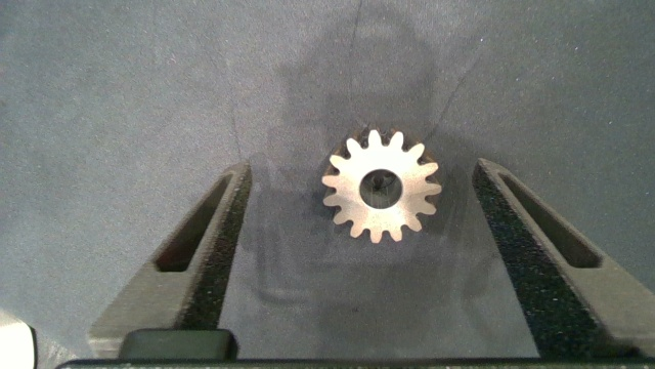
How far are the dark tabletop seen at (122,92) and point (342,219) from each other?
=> 4.3 in.
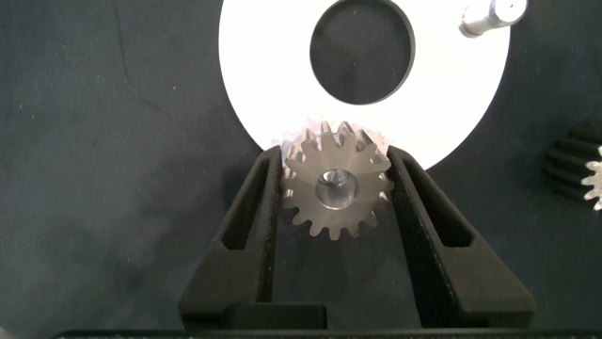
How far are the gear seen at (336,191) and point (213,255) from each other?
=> 2.2 in.
